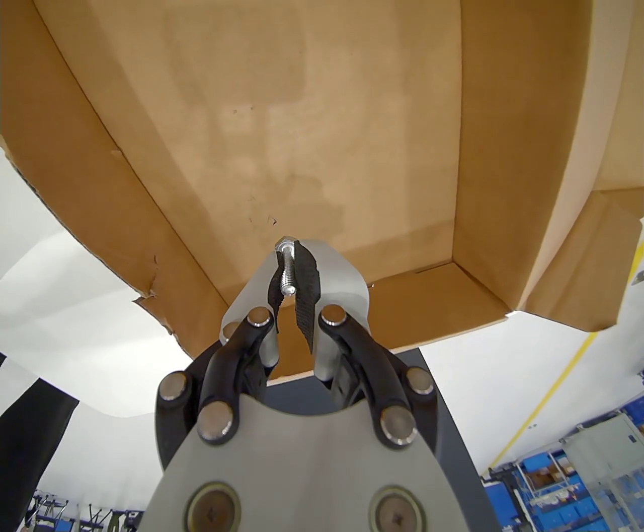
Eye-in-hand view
Input: Check whether the distance from the camera to the point at x=195, y=340 exceeds 0.2 metres. Reply YES or NO.
Output: NO
Input: How far is the point at x=45, y=359 away from the point at x=195, y=340? Round it.
Output: ~0.25 metres
Input: Compare the depth of the point at x=118, y=33 and the point at x=525, y=249; which is closer to the camera?
Output: the point at x=118, y=33
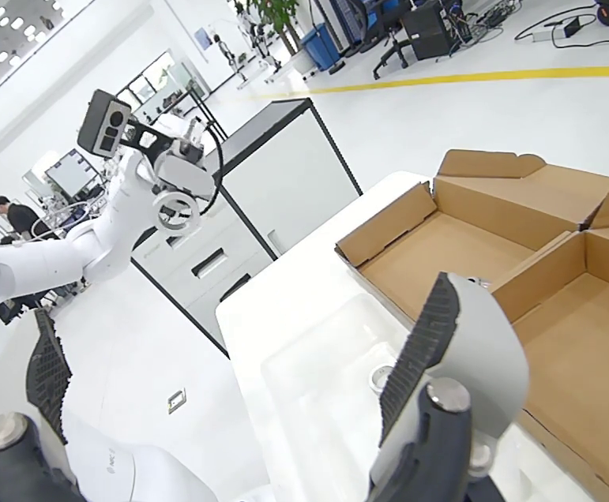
Input: Check whether the distance from the camera to the point at x=238, y=157 exceeds 0.7 metres. Reply YES or NO.
Output: YES
Input: How far is the point at x=171, y=290 away from the point at x=495, y=94? Round it.
Output: ~2.47 metres
Input: Compare the depth of the point at x=166, y=395 and the point at x=171, y=290; which is closer to the camera?
Output: the point at x=171, y=290
